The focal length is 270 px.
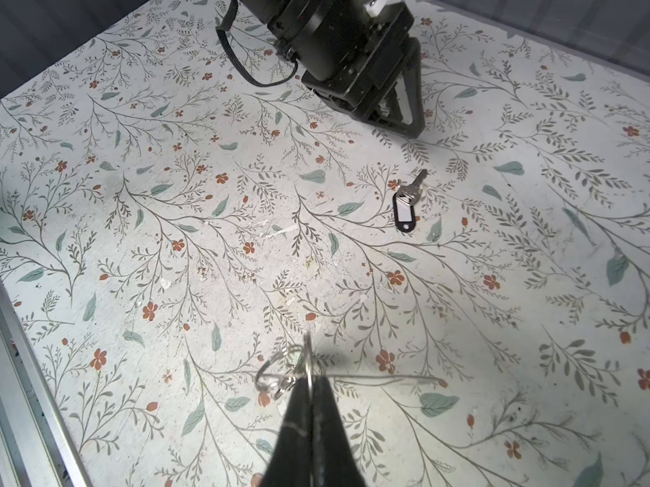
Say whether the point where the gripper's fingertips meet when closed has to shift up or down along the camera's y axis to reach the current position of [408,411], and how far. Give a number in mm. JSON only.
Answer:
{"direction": "down", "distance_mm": 86}

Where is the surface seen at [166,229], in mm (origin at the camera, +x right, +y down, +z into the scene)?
(-195, -17, 328)

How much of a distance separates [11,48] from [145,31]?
23.9cm

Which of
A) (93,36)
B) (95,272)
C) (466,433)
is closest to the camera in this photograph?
(466,433)

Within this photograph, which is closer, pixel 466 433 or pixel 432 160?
pixel 466 433

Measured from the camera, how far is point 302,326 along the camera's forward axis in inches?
10.77

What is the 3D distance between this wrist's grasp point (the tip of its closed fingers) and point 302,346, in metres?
0.18

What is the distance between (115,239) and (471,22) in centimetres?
58.1

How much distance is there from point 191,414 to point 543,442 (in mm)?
296

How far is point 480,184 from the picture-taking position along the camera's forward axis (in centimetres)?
31.7

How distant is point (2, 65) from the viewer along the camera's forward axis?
0.47 metres

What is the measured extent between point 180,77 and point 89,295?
33.9cm

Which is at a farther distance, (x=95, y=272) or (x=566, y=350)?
(x=95, y=272)

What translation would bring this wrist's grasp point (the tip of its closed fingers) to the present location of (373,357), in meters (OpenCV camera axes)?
(0.049, 0.050, 0.163)

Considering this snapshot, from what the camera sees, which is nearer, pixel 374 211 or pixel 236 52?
pixel 374 211

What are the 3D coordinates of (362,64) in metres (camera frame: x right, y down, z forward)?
(0.027, -0.124, 0.200)

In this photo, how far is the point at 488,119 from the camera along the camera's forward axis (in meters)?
0.35

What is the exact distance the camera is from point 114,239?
328 millimetres

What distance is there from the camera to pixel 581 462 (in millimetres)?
221

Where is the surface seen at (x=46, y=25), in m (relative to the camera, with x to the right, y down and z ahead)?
(-0.523, -0.384, 0.479)

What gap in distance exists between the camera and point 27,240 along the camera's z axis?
1.111 feet

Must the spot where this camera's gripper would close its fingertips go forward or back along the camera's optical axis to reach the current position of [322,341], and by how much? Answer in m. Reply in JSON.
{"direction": "forward", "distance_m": 0.171}

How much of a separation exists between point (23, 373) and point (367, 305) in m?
0.37

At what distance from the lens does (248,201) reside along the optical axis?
334 millimetres

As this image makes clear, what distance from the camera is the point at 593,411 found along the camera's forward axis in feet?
0.76

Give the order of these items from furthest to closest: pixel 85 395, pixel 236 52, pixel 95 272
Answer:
1. pixel 236 52
2. pixel 95 272
3. pixel 85 395

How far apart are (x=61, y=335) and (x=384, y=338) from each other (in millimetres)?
344
